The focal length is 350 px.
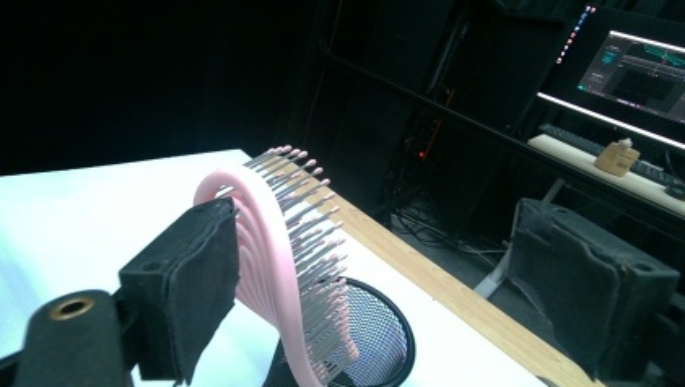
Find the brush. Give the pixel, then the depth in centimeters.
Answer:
(267,243), 10.1 centimeters

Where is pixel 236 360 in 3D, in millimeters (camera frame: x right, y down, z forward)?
(-86, 136, 287)

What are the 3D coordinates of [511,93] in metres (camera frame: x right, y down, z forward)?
(0.711, -0.420, 1.478)

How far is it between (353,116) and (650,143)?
1.15 m

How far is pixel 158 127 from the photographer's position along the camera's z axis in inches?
48.35

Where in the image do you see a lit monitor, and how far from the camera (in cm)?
(640,67), 122.5 cm

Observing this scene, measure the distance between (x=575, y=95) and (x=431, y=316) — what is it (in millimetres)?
1341

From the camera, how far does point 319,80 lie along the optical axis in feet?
4.77

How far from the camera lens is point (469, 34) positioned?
1.75 m

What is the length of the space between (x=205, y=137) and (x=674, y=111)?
169.4 centimetres

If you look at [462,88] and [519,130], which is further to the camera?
[462,88]

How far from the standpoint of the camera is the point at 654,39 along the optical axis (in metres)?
1.19

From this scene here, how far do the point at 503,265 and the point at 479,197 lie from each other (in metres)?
0.35

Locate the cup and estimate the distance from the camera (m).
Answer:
(381, 332), 0.257 m

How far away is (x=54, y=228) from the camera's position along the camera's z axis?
13.43 inches

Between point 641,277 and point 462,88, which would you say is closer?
point 641,277

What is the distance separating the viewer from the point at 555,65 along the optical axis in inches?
53.50

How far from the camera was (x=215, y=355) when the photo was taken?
284mm

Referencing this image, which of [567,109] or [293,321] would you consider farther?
[567,109]

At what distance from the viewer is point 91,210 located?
1.239 feet
